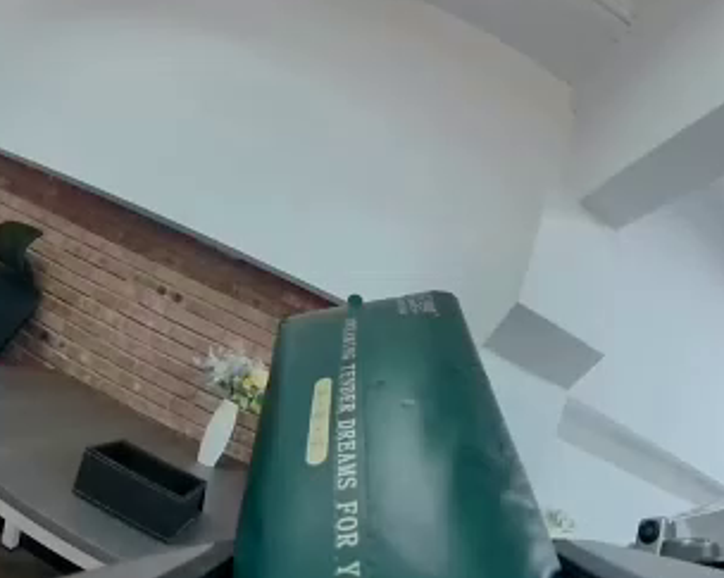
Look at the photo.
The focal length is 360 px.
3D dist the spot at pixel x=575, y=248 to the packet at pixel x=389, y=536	1.308 meters.
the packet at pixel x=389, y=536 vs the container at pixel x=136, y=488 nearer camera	The packet.
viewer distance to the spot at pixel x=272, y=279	1.317 meters.
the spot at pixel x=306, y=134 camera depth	1.350 meters.
